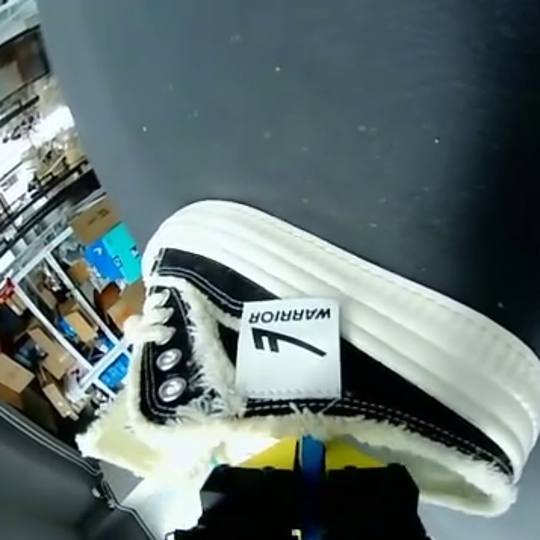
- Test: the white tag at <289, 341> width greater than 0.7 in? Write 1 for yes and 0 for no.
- 1
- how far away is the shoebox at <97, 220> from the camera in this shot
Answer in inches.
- Measured from the camera, the shoebox at <97, 220> is 47.5 in away.
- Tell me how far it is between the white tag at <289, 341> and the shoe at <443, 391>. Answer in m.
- Measured in 3D, the distance from the white tag at <289, 341> to the shoe at <443, 391> is 0.053 m.
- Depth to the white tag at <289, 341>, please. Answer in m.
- The white tag at <289, 341> is at a depth of 0.105 m.
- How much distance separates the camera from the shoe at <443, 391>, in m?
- In this image, the depth of the shoe at <443, 391> is roughly 0.091 m.
